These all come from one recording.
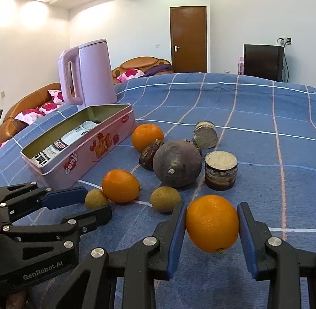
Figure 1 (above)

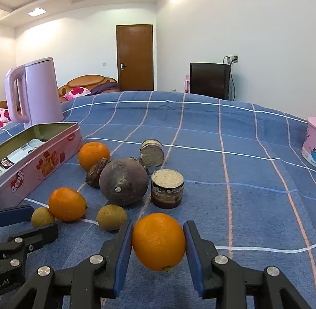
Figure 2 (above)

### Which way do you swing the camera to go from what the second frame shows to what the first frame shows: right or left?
left

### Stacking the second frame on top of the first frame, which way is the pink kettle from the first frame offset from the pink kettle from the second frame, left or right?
right

